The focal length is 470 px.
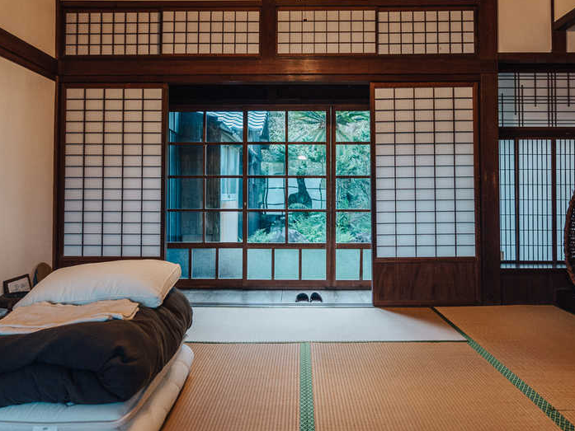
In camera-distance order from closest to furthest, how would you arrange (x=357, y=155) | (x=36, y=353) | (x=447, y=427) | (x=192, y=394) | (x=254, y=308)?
(x=36, y=353)
(x=447, y=427)
(x=192, y=394)
(x=254, y=308)
(x=357, y=155)

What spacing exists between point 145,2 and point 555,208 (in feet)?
14.6

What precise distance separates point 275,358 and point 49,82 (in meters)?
3.37

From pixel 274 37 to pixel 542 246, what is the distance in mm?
3302

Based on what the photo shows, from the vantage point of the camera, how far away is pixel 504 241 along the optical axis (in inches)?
179

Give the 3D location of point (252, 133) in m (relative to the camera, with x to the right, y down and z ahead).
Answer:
(-0.39, -0.96, 5.45)

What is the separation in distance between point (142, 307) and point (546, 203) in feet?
12.9

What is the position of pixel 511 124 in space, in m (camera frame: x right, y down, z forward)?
(2.19, -0.90, 4.49)

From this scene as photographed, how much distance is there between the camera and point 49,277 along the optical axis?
8.39 feet

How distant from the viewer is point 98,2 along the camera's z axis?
14.9 feet

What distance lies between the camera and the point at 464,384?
2565 mm

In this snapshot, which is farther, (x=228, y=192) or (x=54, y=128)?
(x=228, y=192)

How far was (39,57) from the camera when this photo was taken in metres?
4.23

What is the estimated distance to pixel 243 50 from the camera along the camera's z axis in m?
4.50

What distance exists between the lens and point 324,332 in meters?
3.59

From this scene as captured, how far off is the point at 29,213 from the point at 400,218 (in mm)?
3309

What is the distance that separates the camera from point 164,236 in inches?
181

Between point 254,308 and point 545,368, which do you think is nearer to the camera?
point 545,368

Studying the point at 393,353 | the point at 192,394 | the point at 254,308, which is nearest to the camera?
the point at 192,394

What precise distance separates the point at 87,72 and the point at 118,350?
3603 millimetres

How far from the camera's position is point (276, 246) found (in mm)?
5480

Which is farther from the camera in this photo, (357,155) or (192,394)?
(357,155)

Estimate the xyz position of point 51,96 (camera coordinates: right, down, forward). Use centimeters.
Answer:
(-221, -113, 452)
